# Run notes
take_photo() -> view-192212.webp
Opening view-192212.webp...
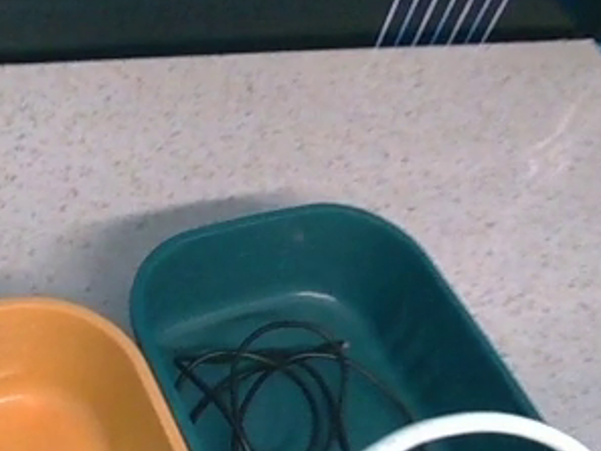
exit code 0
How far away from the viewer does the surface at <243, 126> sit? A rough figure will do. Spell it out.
Five hundred forty-two millimetres
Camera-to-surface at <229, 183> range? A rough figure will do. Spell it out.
Five hundred two millimetres
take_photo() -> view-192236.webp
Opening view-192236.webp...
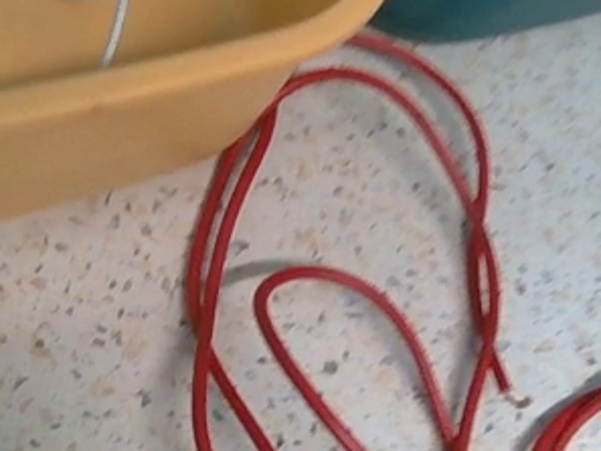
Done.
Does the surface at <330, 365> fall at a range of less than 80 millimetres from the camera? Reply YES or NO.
NO
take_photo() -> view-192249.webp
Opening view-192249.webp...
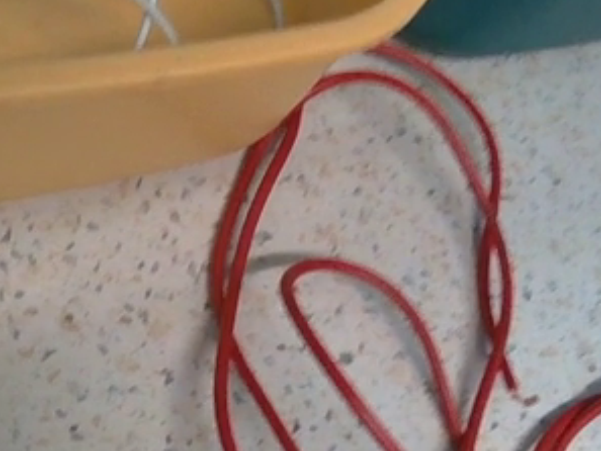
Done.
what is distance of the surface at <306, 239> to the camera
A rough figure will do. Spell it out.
Two hundred four millimetres
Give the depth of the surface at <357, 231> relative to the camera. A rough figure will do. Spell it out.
Two hundred twelve millimetres
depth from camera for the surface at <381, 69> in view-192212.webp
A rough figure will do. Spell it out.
Six hundred thirty-three millimetres
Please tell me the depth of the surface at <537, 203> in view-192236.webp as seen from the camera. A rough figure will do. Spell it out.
Two hundred thirty-three millimetres
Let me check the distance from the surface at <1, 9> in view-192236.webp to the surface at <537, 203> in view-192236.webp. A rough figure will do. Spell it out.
One hundred fifty-three millimetres
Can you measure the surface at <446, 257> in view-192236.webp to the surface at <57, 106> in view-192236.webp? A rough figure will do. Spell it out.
One hundred twenty-four millimetres
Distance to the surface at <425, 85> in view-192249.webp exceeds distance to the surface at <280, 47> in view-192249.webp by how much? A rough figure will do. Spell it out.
One hundred four millimetres
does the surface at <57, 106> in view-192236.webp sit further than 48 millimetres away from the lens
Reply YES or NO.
YES
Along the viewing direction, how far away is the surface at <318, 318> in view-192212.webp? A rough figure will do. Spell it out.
Four hundred forty-five millimetres
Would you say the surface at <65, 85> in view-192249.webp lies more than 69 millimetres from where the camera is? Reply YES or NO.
YES
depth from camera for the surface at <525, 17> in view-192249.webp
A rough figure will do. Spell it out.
Two hundred twenty-six millimetres
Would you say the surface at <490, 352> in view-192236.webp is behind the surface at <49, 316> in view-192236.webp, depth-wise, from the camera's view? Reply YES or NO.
YES
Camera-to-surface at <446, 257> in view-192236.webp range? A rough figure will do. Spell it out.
Two hundred thirteen millimetres
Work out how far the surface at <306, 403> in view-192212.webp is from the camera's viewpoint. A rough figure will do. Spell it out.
Four hundred seven millimetres
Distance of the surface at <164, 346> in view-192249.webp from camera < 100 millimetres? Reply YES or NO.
NO
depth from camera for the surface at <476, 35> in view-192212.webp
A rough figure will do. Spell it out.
Seven hundred six millimetres
